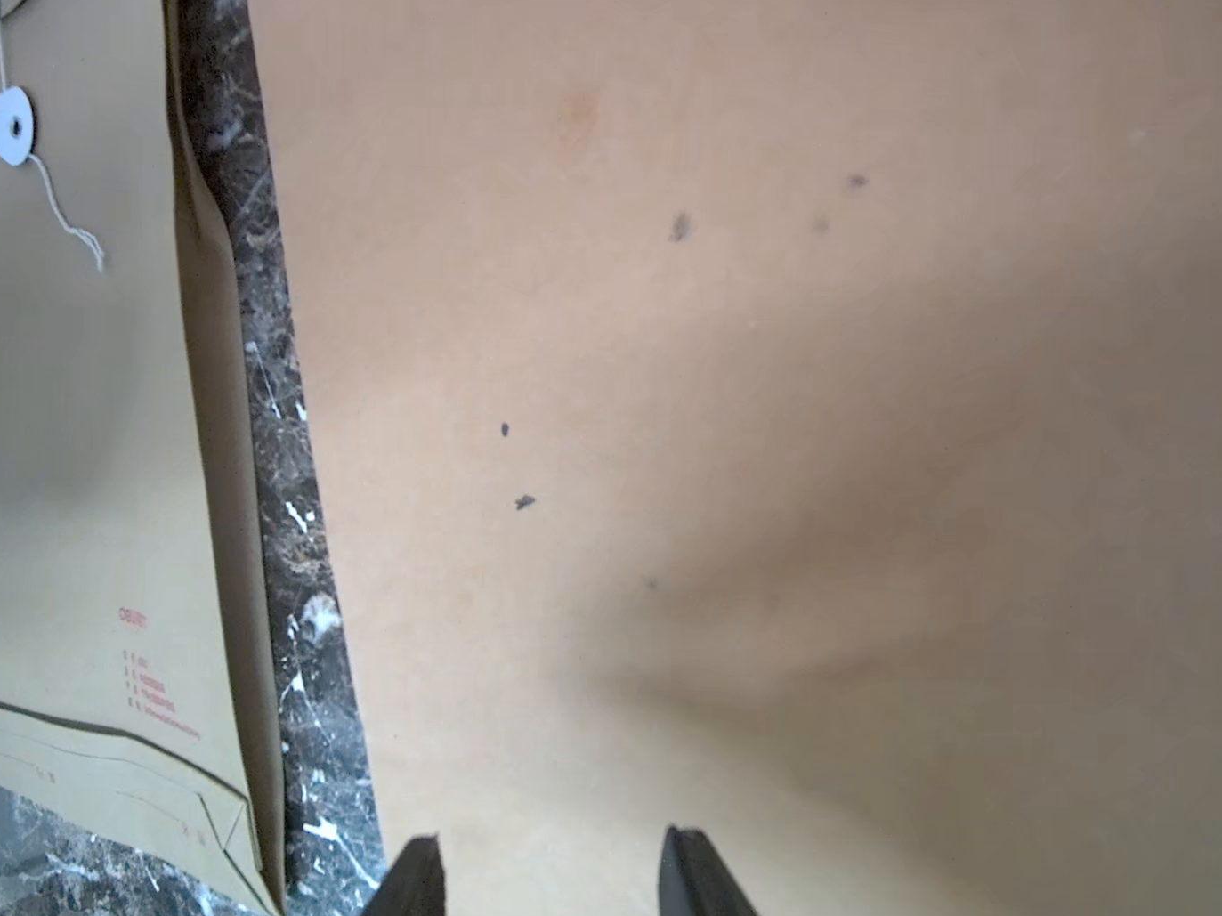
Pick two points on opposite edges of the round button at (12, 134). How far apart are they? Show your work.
Physical size ~ 2.6 cm
Edges: (2, 92), (20, 163)
Size in the image = sqrt((20 - 2)**2 + (163 - 92)**2) = 73 px
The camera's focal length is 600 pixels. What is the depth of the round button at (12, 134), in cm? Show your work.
Depth = focal length * physical size / size in the image = 600 * 2.6 / 73 = 21.4 cm
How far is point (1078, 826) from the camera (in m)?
0.091
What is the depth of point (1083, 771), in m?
0.090
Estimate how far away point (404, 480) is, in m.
0.144
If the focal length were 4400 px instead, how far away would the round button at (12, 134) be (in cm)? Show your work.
Depth = focal length * physical size / size in the image = 4400 * 2.6 / 73 = 156.7 cm
